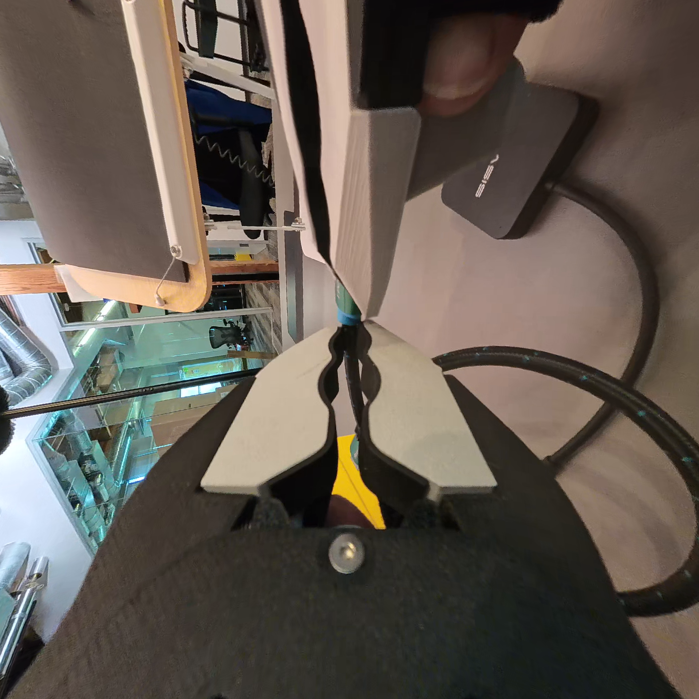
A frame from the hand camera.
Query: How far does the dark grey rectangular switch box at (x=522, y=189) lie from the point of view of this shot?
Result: It's 140 millimetres away.
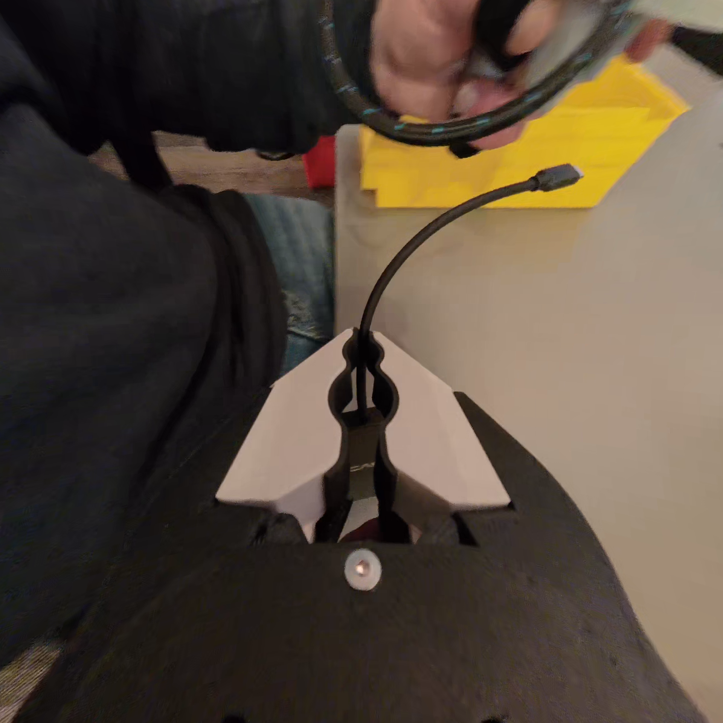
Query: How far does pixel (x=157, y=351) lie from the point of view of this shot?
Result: It's 162 millimetres away.
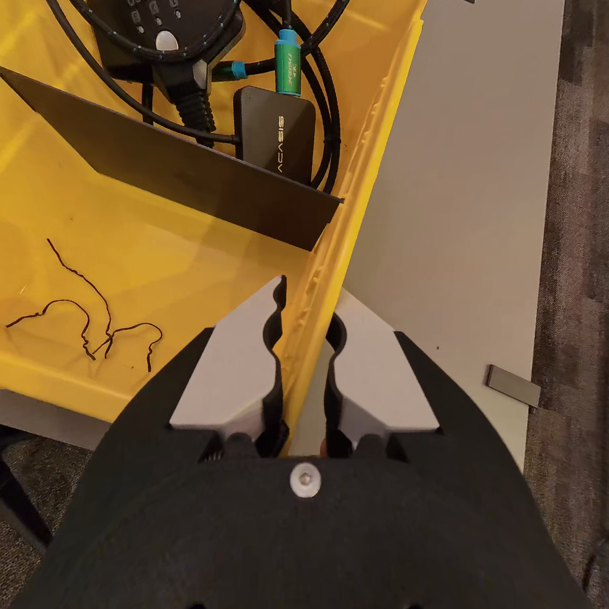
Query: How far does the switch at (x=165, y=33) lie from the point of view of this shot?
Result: It's 158 millimetres away.
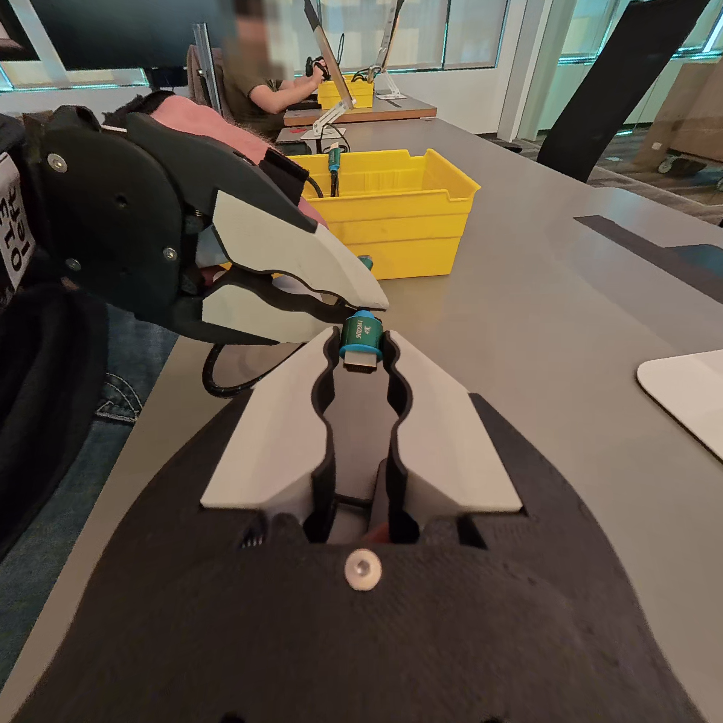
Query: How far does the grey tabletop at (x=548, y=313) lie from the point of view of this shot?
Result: It's 324 millimetres away.
